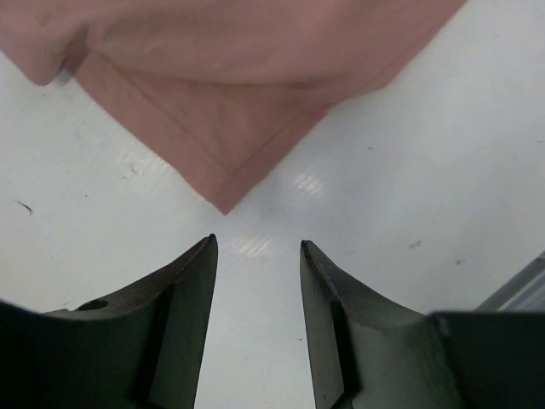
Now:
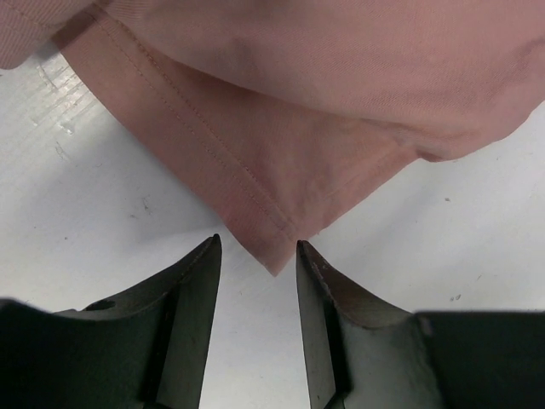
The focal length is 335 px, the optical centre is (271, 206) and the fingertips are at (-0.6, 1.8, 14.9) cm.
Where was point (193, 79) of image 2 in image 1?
[148, 81]
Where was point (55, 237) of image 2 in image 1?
[80, 195]
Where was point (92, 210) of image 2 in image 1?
[100, 175]
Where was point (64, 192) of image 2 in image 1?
[82, 164]
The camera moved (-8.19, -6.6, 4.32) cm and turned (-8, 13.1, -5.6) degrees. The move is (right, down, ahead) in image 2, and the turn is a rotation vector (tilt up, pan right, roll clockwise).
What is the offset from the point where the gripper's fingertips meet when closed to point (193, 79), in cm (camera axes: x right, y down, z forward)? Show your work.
Match in image 1: (148, 81)
Lens distortion: small
Without the rotation = (148, 81) rotated by (8, -13.1, 5.6) degrees = (56, -14)
Disparity in x = 56 - 193 = -137 px
Pixels from centre = 56 - 271 = -215 px
Depth = (focal length · move right - pixels from centre · move ahead) / disparity = (335 · (-8.19) - (-215) · 4.32) / (-137) = (-2743.65 - (-928.8)) / (-137) = -1814.85 / (-137) = 13.2 cm
Right of the camera = (x - centre x) · depth / focal length = (193 - 271) · 13.2 / 335 = -3.1 cm
Down from the camera = (y - centre y) · depth / focal length = (79 - 206) · 13.2 / 335 = -5.0 cm
From the fingertips = (right, down, depth) - fingertips = (-3.1, -5.0, 13.2) - (-0.6, 1.8, 14.9) = (-2.5, -6.8, -1.7) cm
Would the fingertips close on that exact spot? no
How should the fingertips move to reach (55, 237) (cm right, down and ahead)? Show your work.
Match in image 1: (80, 195)
Lens distortion: small
Without the rotation = (80, 195) rotated by (8, -13.1, 5.6) degrees = (-40, 114)
Disparity in y = 114 - 237 = -123 px
Pixels from centre = 114 - 206 = -92 px
Depth = (focal length · move down - pixels from centre · move ahead) / disparity = (335 · (-6.6) - (-92) · 4.32) / (-123) = (-2211 - (-397.44)) / (-123) = -1813.56 / (-123) = 14.7 cm
Right of the camera = (x - centre x) · depth / focal length = (55 - 271) · 14.7 / 335 = -9.5 cm
Down from the camera = (y - centre y) · depth / focal length = (237 - 206) · 14.7 / 335 = 1.4 cm
From the fingertips = (right, down, depth) - fingertips = (-9.5, 1.4, 14.7) - (-0.6, 1.8, 14.9) = (-8.9, -0.4, -0.2) cm
Would the fingertips close on that exact spot? no
